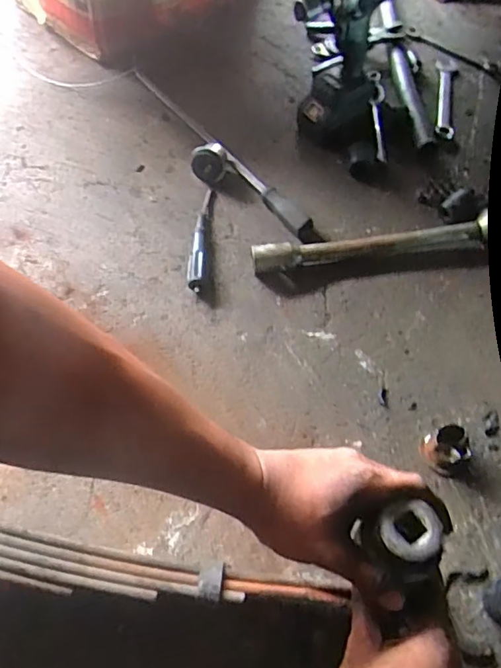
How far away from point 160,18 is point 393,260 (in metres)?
0.672

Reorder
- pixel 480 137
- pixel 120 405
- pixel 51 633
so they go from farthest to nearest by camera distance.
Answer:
pixel 480 137
pixel 51 633
pixel 120 405

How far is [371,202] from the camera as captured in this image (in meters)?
0.800

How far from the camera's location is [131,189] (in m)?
0.820

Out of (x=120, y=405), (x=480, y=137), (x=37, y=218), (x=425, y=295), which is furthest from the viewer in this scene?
(x=480, y=137)

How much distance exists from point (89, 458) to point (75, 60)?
947 mm

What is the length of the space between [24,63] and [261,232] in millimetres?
635

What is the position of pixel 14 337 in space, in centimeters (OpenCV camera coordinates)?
(-11.7, 0.2, 25.6)

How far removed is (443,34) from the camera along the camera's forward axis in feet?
3.446

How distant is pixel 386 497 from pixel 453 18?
1092mm

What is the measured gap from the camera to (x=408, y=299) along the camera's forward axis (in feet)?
2.316

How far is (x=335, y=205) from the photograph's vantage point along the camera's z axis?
79.6 centimetres

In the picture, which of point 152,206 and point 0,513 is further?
point 152,206

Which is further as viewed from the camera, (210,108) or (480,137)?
(210,108)

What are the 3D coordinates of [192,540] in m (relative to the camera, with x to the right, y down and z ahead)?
(-0.062, 0.219, 0.546)

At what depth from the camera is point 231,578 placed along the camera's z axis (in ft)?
1.514

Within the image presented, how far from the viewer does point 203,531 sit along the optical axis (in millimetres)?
549

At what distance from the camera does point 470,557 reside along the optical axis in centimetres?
53.7

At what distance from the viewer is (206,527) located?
0.551 m

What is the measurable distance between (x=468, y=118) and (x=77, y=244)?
72.0 centimetres

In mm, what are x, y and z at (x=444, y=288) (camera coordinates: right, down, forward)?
(272, -64, 720)

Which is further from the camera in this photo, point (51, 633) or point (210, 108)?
point (210, 108)

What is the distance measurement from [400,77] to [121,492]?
860 mm
